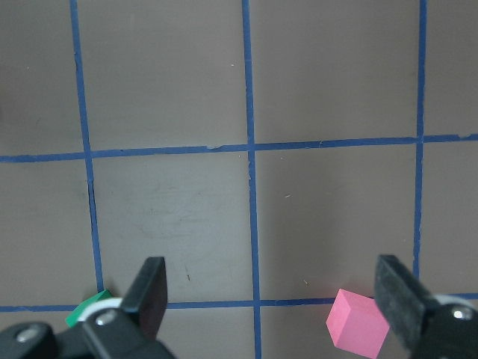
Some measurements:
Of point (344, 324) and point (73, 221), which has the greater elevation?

point (344, 324)

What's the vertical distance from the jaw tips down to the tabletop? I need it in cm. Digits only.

34.7

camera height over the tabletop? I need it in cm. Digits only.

50.0

